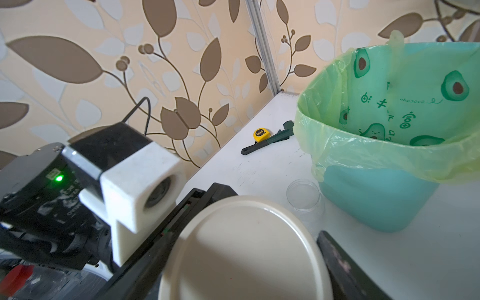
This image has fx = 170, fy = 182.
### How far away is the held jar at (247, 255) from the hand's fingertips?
The held jar at (247, 255) is located 0.7cm from the end effector's fingertips.

